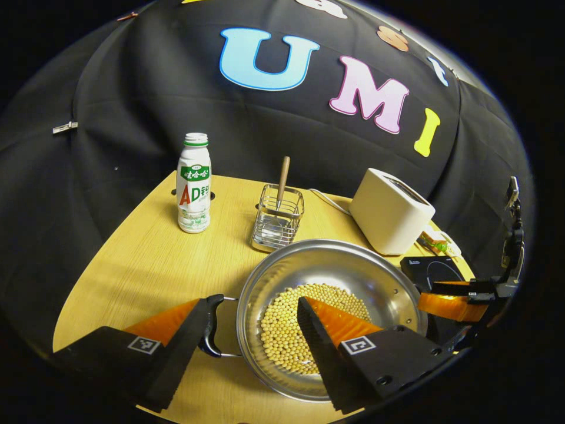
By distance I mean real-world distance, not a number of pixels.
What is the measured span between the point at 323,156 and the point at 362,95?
0.339 metres

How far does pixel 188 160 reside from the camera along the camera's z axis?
248mm

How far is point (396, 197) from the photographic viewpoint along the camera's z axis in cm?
37.4

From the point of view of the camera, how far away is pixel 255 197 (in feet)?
1.636

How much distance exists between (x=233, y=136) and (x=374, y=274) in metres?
0.584

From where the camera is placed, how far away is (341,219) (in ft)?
1.712

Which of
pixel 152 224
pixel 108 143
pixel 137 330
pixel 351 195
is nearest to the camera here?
pixel 137 330

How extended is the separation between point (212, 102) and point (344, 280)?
24.79 inches

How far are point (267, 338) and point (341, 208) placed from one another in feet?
1.549

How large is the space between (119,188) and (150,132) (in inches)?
10.09

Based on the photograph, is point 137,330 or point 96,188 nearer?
point 137,330

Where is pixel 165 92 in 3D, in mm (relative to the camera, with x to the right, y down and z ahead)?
(-338, -427, 388)

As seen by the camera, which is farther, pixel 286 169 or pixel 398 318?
pixel 286 169

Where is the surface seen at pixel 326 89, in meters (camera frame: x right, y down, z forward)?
(0.172, -0.477, 0.516)

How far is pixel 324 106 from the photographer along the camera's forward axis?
55.9 centimetres

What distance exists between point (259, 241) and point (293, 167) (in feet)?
1.451

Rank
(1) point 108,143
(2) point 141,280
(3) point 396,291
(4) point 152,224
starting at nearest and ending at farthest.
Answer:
(2) point 141,280, (3) point 396,291, (4) point 152,224, (1) point 108,143

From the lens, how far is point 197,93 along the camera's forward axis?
17.05 inches

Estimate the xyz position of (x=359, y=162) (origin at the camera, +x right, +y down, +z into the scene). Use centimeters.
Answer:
(32.4, -23.0, 71.7)

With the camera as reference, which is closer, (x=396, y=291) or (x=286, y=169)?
(x=396, y=291)

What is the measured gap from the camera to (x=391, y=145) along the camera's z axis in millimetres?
685

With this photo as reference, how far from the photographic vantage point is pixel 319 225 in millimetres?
466

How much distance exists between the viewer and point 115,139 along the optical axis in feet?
1.295
